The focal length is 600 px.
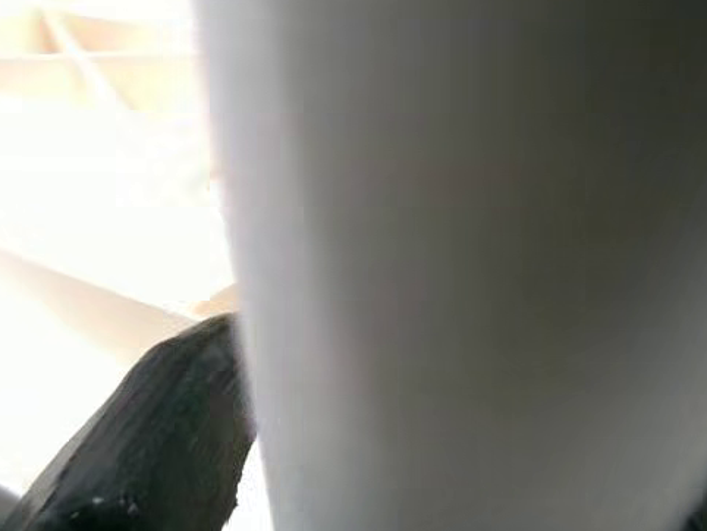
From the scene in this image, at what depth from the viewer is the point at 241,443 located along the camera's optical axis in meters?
0.073

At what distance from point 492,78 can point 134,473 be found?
50 millimetres

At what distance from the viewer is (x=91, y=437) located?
6.5 centimetres

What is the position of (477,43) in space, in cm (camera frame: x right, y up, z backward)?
(1.0, 1.8, -4.8)

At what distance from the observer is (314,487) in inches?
2.70

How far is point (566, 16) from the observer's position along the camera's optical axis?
4.6cm

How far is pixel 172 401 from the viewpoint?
67mm

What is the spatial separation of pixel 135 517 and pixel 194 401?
13 mm

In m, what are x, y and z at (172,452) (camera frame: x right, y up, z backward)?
(-0.019, -0.020, -0.064)

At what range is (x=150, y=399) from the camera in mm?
67

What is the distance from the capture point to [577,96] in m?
0.047

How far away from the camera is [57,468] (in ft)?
0.207

